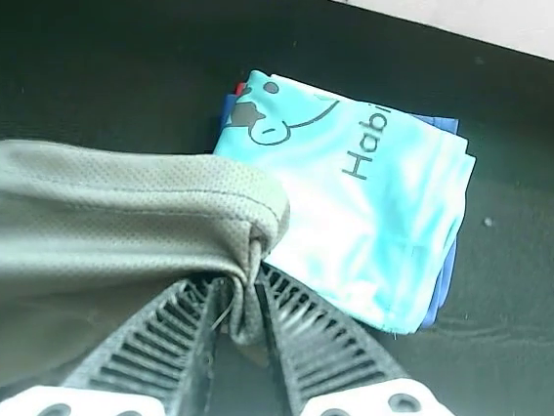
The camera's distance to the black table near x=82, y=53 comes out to 352 mm.
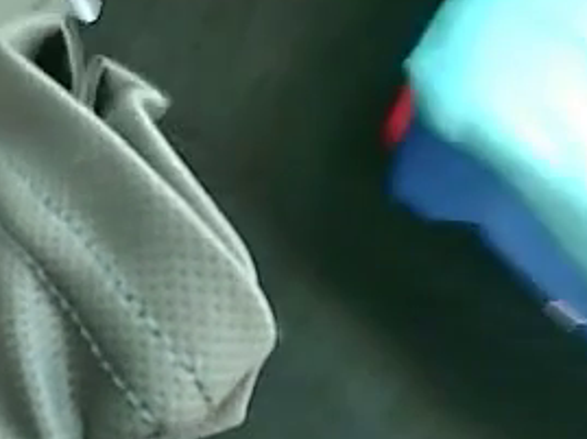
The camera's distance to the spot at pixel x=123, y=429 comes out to 117 mm.
